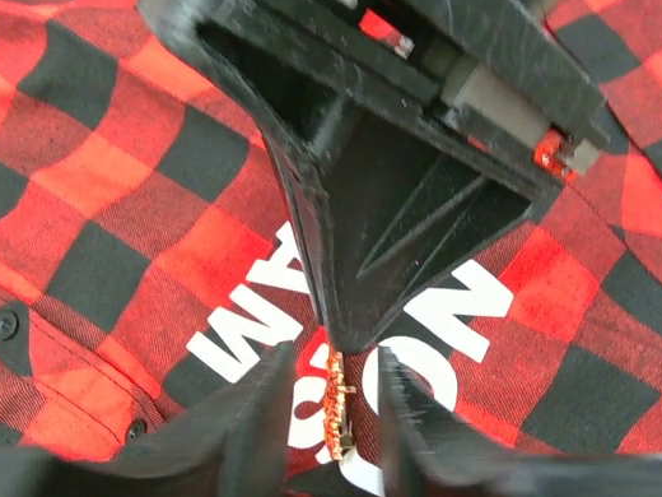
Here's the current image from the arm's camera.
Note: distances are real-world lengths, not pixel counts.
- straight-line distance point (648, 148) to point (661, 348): 99 mm
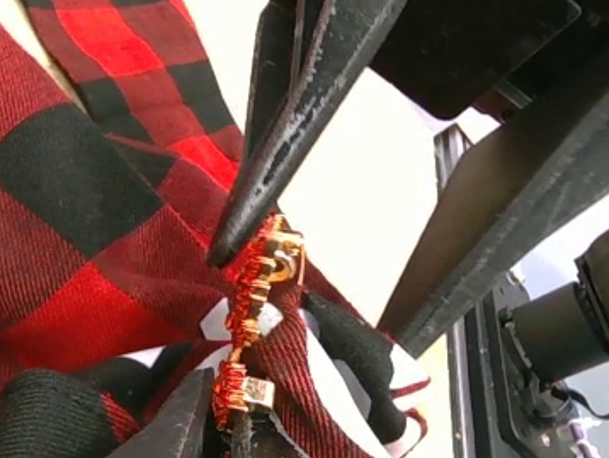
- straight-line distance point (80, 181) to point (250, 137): 46 mm
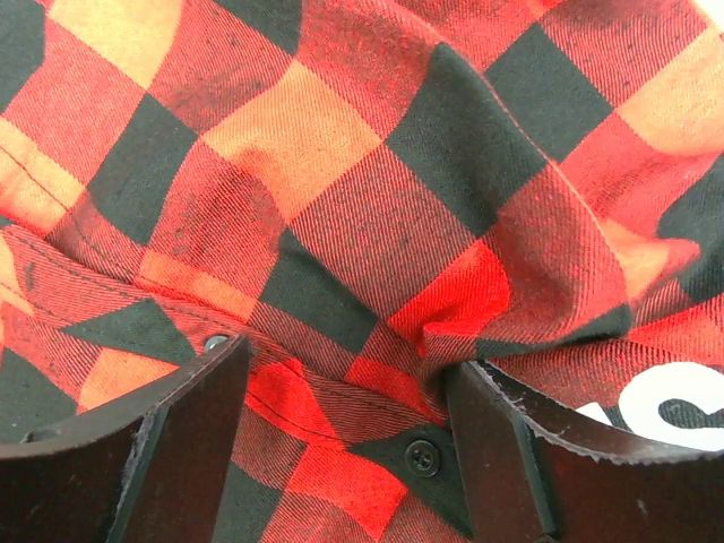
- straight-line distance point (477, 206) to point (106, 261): 119 mm
